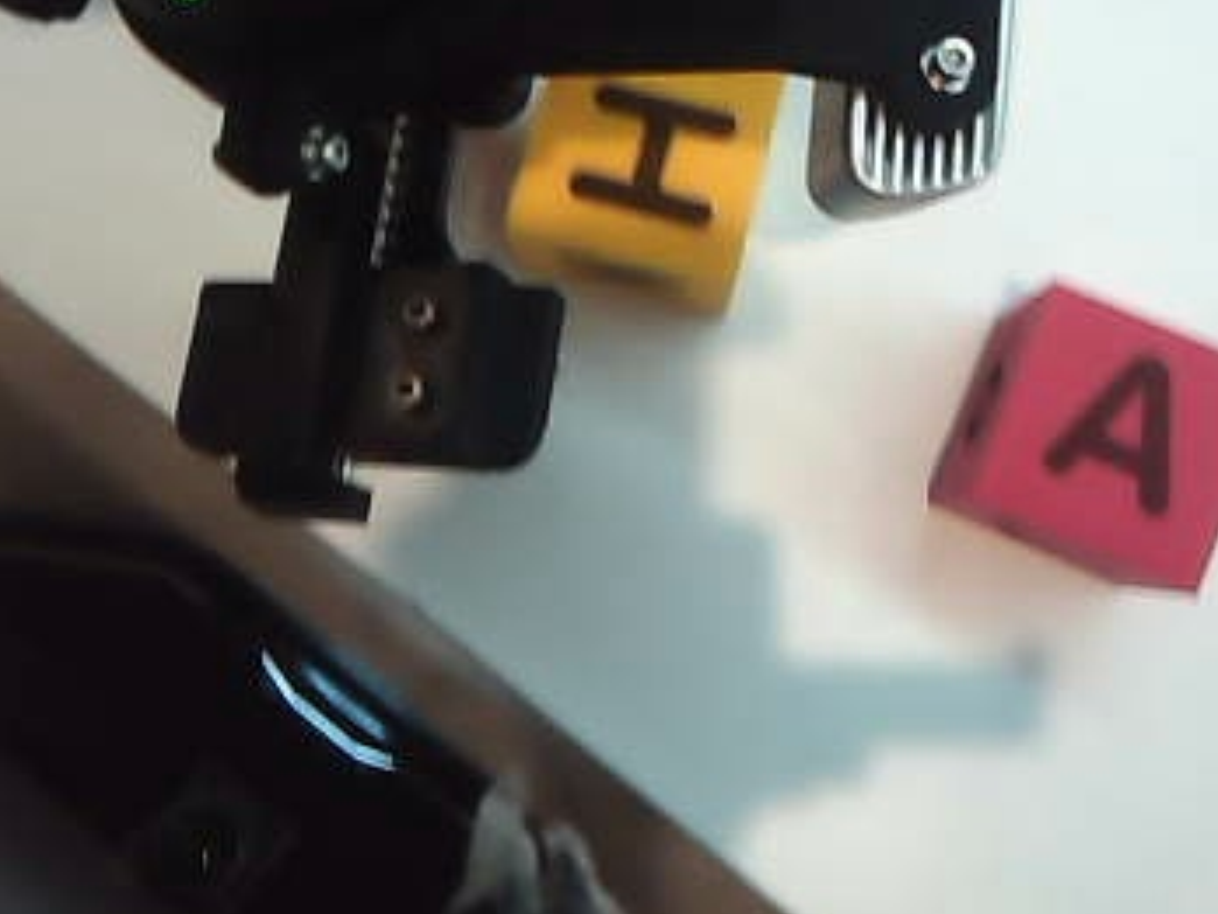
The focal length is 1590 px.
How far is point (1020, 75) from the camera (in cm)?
39.4
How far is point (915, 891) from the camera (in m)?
0.361
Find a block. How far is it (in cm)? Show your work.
Location: (1104, 428)
Edge pixels: (1056, 553), (1150, 322)
Size in pixels = √((1150 − 1056)² + (553 − 322)²) = 249 px
Actual size ≈ 5.2 cm
Distance = focal length × actual size ÷ size in pixels = 1590 × 5.2 ÷ 249 = 33.2 cm
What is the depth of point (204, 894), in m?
1.014
